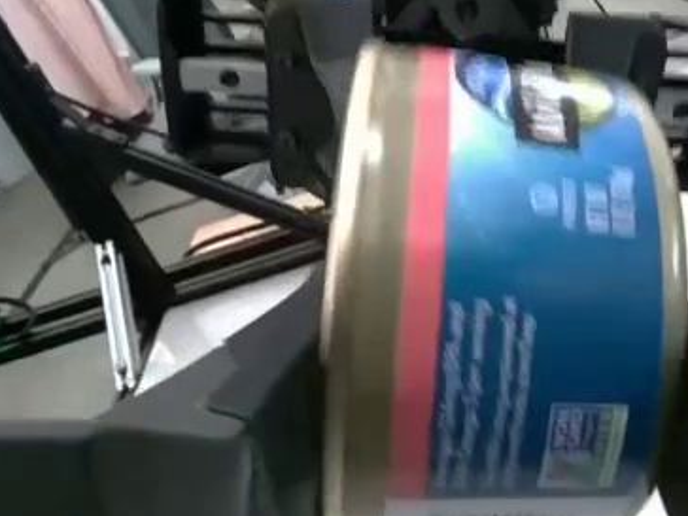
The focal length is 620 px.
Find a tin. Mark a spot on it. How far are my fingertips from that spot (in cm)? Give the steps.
Where the fingertips would meet: at (484, 295), depth ≈ 10.9 cm
Tin: at (505, 297), depth ≈ 7.3 cm
Ahead = object depth - fingertip depth = 7.3 - 10.9 = -3.6 cm
Right of the fingertips ≈ -0.1 cm
Down from the fingertips ≈ -0.6 cm
Straight-line distance = √(ahead² + right² + down²) = √((-3.6)² + (-0.1)² + (-0.6)²) = 3.7 cm
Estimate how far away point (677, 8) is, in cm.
344.5
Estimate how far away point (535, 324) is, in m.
0.073
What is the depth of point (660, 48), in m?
0.170
